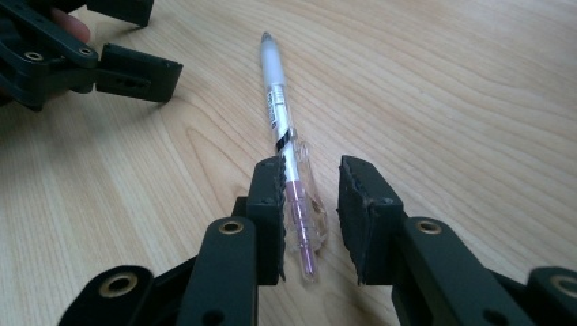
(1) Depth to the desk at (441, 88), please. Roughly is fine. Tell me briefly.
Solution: Roughly 0.14 m from the viewpoint.
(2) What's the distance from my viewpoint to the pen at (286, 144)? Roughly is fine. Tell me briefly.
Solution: It's about 0.13 m away.
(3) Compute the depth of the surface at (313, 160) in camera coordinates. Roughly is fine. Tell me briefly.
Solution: The surface at (313, 160) sits about 0.13 m away.
